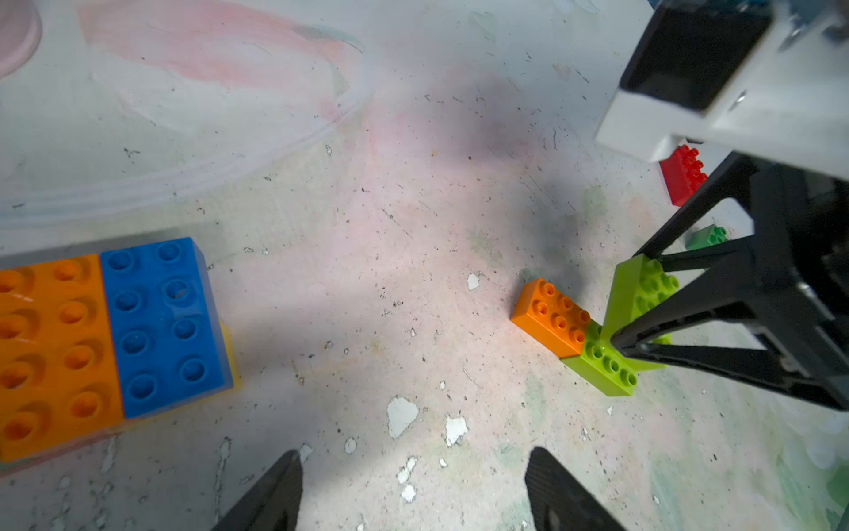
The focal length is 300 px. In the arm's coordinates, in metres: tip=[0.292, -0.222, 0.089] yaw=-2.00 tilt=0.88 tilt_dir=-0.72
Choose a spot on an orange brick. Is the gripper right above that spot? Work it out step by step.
Orange brick: pixel (555, 321)
Going straight down, the gripper lands at: (367, 432)
Offset right in the picture ~ 0.119 m
Offset up in the picture ~ 0.062 m
Picture right, in the arm's axes = (cos(yaw), sin(yaw)) = (cos(-2.00), sin(-2.00)) = (-0.416, -0.909)
Picture up, in the arm's axes = (-sin(yaw), cos(yaw)) = (0.909, -0.416)
Move = offset right * picture right + offset up * picture up = 0.119 * (-0.416, -0.909) + 0.062 * (0.909, -0.416) = (0.007, -0.134) m
New position = tip + move = (0.292, -0.222) + (0.007, -0.134) = (0.299, -0.356) m
Length of the move = sqrt(0.007**2 + (-0.134)**2) = 0.134 m
Lined up (within 0.02 m)? 0.134 >= 0.02, so no
